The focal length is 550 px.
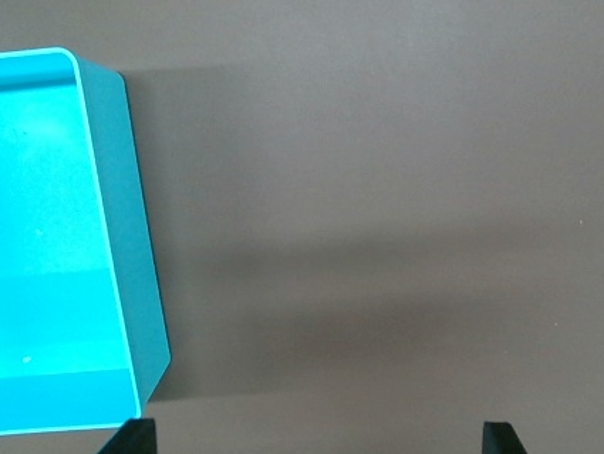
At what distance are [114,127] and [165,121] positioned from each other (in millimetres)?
55

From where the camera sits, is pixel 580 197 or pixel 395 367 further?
pixel 395 367

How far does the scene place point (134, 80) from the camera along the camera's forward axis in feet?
1.770

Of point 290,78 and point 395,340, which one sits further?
point 395,340

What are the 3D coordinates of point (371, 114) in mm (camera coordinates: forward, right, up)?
(517, 67, 106)

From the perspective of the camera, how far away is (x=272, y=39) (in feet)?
1.690

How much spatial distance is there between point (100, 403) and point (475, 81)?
1.532 ft

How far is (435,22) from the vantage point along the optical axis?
493mm

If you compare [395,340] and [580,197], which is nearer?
[580,197]

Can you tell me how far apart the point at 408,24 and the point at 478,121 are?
0.110 m

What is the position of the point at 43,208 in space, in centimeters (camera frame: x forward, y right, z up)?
(57.7, -25.7, 1.9)

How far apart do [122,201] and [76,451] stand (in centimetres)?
31.5

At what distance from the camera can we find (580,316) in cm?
53.1

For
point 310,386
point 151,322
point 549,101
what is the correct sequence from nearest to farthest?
point 549,101 < point 151,322 < point 310,386

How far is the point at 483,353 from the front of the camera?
0.552m

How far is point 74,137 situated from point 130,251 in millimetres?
138

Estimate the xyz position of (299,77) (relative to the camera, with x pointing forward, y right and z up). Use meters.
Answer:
(0.519, -0.002, 0.140)

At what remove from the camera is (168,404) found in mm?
607

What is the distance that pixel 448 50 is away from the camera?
1.629ft

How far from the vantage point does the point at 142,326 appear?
519mm

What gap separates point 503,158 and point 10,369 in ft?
1.833

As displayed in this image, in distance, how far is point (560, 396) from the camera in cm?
55.1

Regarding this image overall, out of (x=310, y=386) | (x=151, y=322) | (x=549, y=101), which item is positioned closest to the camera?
(x=549, y=101)
